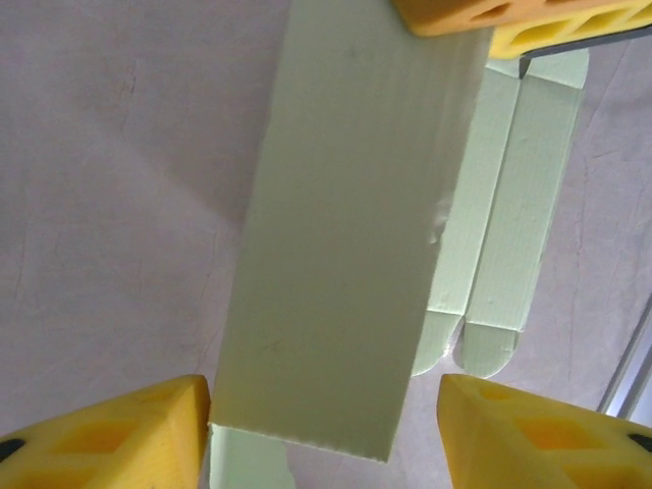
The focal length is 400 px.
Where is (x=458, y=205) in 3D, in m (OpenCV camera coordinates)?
(0.080, -0.023, 0.229)

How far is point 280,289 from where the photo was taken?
0.079 m

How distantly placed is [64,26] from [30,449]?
0.203 m

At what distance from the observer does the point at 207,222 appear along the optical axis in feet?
0.688

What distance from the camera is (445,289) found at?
233 mm

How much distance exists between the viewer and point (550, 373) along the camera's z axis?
0.250 m

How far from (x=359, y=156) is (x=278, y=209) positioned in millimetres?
18

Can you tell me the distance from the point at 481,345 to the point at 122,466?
0.736ft

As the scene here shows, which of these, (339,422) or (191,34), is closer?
(339,422)

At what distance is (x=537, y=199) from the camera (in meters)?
0.236

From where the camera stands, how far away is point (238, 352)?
82mm

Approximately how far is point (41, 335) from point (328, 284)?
195 millimetres

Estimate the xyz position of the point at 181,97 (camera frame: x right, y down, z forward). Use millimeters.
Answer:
(-70, -75, 201)

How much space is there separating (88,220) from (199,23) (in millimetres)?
114

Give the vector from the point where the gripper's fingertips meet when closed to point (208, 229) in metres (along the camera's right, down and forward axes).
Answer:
(-0.060, -0.044, 0.117)

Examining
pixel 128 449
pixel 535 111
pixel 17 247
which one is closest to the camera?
pixel 128 449

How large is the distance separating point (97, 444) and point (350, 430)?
0.155ft

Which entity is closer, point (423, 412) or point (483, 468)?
point (483, 468)

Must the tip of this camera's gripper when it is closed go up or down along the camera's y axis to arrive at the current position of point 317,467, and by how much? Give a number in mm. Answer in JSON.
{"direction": "down", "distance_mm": 95}

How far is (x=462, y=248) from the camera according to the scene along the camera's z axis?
232 millimetres

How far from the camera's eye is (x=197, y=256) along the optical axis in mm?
211

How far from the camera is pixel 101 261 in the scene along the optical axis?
20.4cm

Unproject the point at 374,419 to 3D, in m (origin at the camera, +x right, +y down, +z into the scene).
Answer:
(0.011, 0.035, 0.081)

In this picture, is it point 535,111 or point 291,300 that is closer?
point 291,300

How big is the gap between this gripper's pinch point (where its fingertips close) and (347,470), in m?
0.175

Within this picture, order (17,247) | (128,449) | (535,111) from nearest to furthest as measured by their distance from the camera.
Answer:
1. (128,449)
2. (17,247)
3. (535,111)

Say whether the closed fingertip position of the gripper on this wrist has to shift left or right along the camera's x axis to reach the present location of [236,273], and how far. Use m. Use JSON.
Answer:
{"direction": "left", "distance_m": 0.017}
